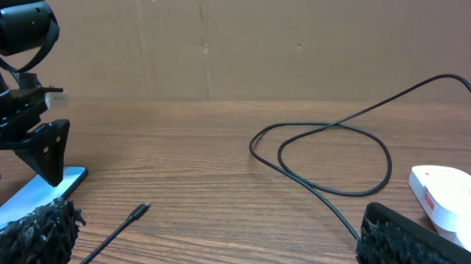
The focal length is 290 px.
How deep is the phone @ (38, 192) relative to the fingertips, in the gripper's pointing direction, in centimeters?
23.4 cm.
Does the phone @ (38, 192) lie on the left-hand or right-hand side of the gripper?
Left.
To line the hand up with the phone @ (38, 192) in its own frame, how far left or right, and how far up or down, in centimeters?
Left: 24.9 cm, down: 19.2 cm.
